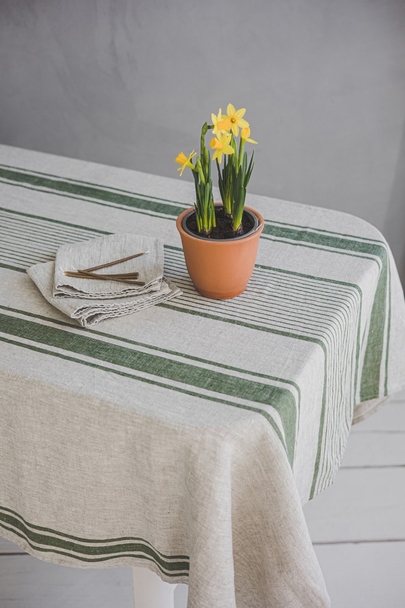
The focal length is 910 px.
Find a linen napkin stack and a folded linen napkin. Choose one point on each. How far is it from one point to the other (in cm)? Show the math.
Linen napkin stack: at (103, 291), depth ≈ 138.5 cm
Folded linen napkin: at (101, 306), depth ≈ 135.1 cm
Difference across the image ≈ 2.2 cm
Depth difference = 138.5 − 135.1 = 3.4 cm
Straight-line distance = √(difference across the image² + depth difference²) = √(2.2² + 3.4²) = 4.0 cm
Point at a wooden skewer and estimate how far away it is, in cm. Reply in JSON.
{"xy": [104, 277], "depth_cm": 141.3}
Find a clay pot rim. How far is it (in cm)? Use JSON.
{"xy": [246, 236], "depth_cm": 134.5}
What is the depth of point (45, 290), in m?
1.387
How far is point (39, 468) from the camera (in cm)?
127.0
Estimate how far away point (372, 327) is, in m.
1.573
